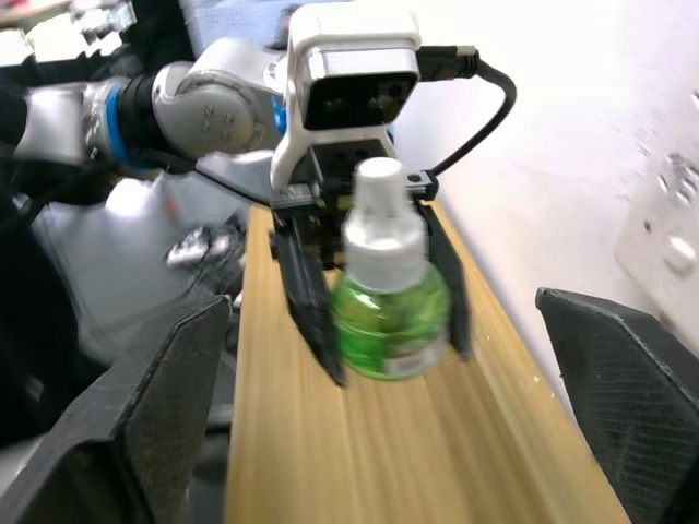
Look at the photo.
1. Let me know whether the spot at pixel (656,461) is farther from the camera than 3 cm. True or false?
true
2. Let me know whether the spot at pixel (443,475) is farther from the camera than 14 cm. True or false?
true
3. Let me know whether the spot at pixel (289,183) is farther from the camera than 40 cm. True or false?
false
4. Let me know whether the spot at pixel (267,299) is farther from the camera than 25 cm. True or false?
true
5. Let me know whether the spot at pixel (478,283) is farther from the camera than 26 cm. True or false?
true
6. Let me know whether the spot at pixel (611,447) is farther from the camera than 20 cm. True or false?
false
